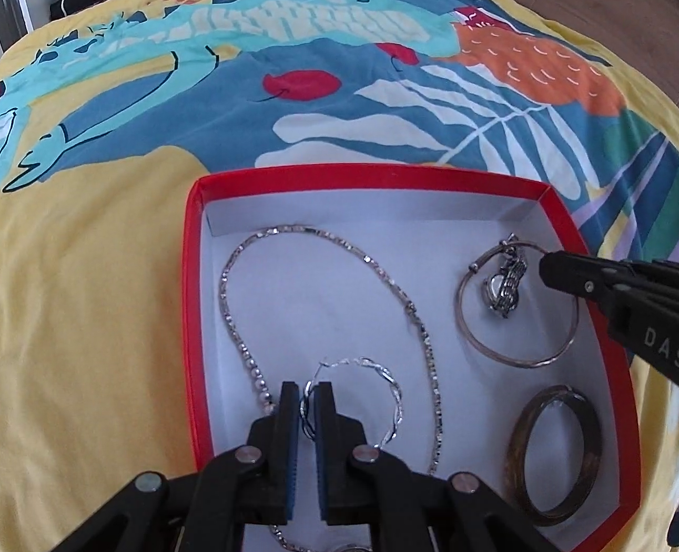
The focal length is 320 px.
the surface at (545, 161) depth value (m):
0.24
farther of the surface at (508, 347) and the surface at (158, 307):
surface at (508, 347)
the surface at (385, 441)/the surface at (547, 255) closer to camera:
surface at (385, 441)
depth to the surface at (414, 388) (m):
0.13
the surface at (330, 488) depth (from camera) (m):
0.06
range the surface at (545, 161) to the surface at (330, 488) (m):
0.30
